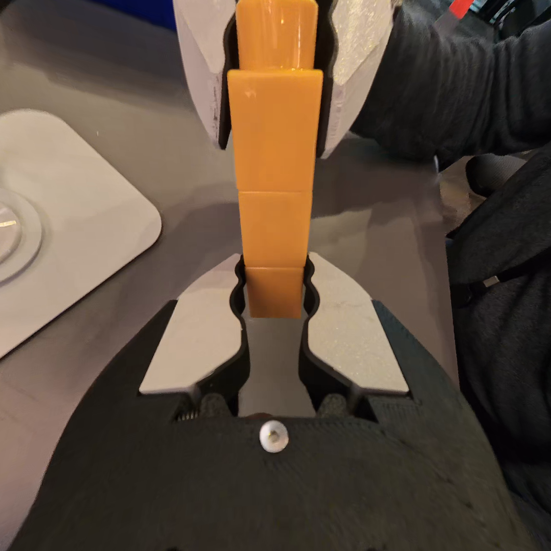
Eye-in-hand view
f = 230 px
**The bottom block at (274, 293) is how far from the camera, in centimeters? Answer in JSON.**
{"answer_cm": 12.2}

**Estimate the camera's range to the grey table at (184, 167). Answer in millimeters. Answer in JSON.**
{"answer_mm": 247}

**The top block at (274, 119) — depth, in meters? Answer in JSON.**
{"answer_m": 0.078}

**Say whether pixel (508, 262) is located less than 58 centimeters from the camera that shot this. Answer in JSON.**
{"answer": true}

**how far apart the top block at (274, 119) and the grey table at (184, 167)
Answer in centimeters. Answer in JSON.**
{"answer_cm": 20.4}

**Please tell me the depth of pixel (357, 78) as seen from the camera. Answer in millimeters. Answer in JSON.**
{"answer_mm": 81}

